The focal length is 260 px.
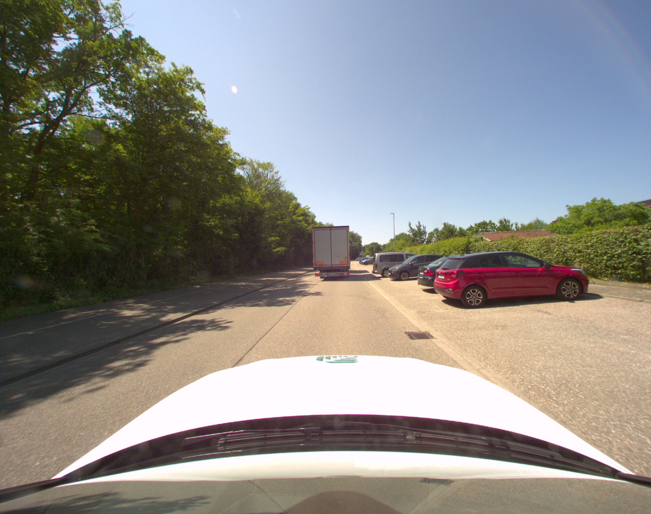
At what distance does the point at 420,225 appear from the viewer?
130ft

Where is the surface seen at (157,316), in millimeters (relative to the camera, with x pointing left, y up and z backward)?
(4861, -1701, -7640)

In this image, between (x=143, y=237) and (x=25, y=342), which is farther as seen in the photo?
(x=143, y=237)

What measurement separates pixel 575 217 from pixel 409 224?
22312 millimetres

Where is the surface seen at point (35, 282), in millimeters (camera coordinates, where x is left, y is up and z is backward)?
(10215, -900, -9463)

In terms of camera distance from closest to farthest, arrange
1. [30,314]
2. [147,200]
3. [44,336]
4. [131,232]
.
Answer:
[44,336] < [30,314] < [131,232] < [147,200]

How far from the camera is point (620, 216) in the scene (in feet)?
105

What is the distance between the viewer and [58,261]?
33.9 feet

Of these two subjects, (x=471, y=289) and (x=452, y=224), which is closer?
(x=471, y=289)

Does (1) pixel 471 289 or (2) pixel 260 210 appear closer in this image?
(1) pixel 471 289

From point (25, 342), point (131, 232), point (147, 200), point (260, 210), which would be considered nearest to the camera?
point (25, 342)

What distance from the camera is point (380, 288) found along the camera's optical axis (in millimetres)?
12642

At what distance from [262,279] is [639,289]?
64.9ft

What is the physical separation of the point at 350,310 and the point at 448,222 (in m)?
23.2

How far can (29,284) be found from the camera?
9607 millimetres

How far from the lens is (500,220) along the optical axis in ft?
115

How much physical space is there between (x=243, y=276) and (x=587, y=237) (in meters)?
22.5

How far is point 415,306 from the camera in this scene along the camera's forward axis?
778 cm

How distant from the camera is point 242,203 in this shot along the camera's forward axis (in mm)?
21338

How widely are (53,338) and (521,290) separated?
11.2m

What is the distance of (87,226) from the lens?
1064 cm

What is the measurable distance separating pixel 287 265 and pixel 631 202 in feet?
152

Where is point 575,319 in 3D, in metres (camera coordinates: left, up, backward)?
(-5.07, -1.26, -5.05)
